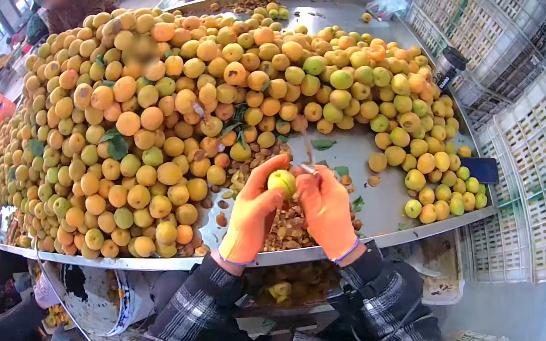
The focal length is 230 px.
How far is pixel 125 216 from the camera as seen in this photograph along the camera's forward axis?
384 millimetres

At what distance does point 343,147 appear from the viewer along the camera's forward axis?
54.3cm

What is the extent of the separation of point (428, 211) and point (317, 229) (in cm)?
33.5

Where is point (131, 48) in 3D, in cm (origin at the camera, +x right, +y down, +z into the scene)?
(-31.1, -28.2, 37.7)

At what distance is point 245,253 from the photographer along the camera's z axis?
1.009 ft

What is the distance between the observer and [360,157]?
53.0 cm

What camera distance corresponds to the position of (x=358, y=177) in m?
0.51

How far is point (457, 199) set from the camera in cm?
42.7

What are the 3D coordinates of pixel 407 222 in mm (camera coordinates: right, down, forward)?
(327, 121, 471)

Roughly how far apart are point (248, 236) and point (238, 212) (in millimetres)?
36

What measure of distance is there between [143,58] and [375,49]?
52.3 centimetres

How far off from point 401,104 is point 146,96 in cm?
56.8

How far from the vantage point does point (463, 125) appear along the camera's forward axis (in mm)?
567

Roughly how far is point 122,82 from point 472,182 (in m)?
0.88

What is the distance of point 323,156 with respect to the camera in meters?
0.53

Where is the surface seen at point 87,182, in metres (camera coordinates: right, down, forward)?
(-0.370, 0.014, 0.340)

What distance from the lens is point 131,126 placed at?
368 mm

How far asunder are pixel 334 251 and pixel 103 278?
90.8 cm
